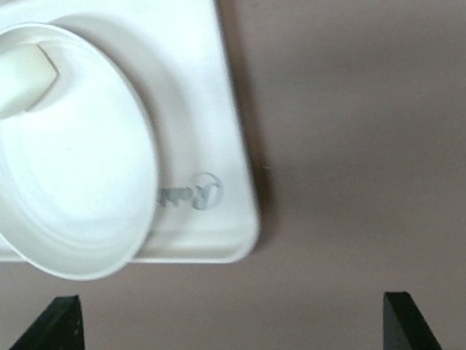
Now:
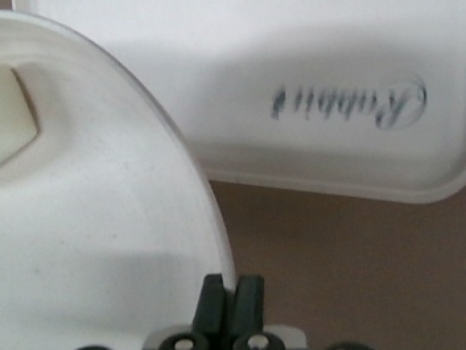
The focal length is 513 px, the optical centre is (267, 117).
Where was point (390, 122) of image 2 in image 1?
[203, 204]
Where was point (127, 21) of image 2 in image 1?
[22, 151]
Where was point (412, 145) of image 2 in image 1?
[220, 219]
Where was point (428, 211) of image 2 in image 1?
[244, 264]
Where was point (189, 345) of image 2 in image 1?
on the gripper
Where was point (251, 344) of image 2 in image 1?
on the gripper
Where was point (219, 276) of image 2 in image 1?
on the gripper
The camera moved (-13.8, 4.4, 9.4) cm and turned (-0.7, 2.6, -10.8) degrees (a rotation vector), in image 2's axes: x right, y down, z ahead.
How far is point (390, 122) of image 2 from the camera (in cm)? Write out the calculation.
Same point in image 1: (203, 204)
Lens distortion: small
Corrected for the turn = (203, 204) rotated by (0.7, -2.6, 10.8) degrees = (165, 182)
Disparity in x = 165 - 390 = -225 px
Pixels from centre = 165 - 267 = -102 px
Depth = (focal length · move right - pixels from centre · move ahead) / disparity = (513 · (-13.8) - (-102) · 9.4) / (-225) = (-7079.4 - (-958.8)) / (-225) = -6120.6 / (-225) = 27.2 cm
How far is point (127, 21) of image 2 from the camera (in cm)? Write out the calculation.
Same point in image 1: (22, 151)
Lens distortion: small
Corrected for the turn = (22, 151) rotated by (0.7, -2.6, 10.8) degrees = (-9, 96)
Disparity in x = -9 - 127 = -136 px
Pixels from centre = -9 - 267 = -276 px
Depth = (focal length · move right - pixels from centre · move ahead) / disparity = (513 · (-13.8) - (-276) · 9.4) / (-136) = (-7079.4 - (-2594.4)) / (-136) = -4485 / (-136) = 33.0 cm
